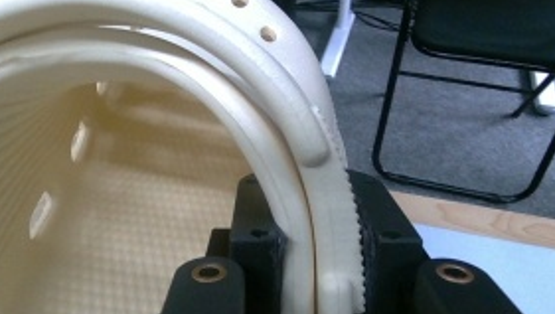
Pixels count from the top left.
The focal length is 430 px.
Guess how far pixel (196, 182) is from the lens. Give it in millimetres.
168 millimetres.
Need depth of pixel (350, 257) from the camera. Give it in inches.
3.1 inches.
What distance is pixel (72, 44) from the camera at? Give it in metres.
0.080 metres.
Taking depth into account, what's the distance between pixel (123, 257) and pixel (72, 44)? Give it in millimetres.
87 millimetres.
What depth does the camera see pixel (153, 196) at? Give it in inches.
6.4 inches.
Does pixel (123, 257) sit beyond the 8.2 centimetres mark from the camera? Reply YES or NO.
YES.
